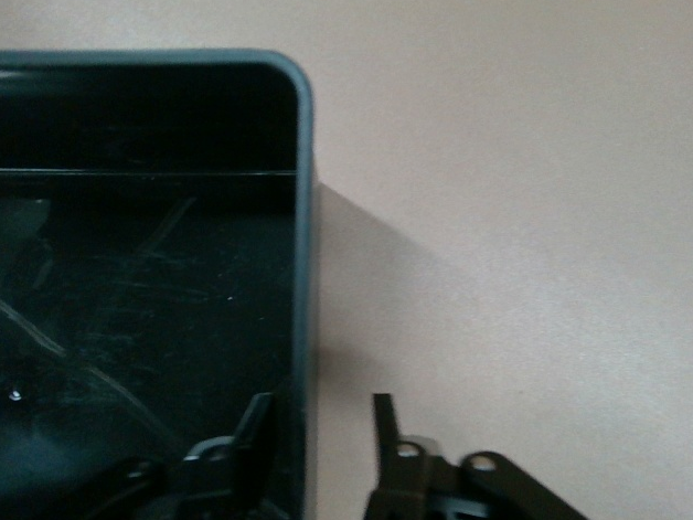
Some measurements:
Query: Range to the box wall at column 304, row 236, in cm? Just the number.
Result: 10.9
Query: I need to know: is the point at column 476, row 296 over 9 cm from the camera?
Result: Yes
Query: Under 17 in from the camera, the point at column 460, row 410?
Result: Yes
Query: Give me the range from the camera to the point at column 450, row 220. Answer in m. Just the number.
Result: 0.205
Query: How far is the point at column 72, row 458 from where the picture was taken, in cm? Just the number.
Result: 20.9
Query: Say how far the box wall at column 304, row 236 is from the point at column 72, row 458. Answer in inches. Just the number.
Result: 7.5
